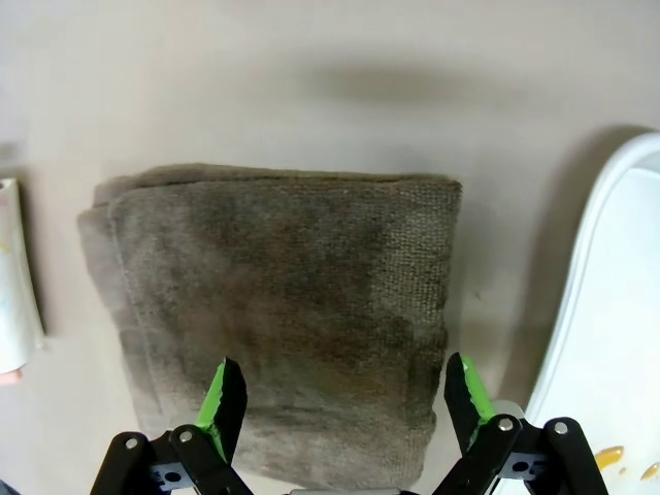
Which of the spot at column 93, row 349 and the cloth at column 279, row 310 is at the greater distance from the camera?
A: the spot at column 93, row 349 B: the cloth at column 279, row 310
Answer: A
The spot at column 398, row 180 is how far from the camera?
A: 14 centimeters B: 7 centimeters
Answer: A
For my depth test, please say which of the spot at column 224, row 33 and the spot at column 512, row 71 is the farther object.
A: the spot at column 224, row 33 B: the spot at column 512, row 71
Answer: A
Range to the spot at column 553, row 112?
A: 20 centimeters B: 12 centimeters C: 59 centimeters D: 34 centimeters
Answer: B
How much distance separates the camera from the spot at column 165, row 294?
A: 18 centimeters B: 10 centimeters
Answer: A
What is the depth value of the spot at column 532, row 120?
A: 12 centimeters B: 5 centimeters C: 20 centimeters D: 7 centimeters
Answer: A
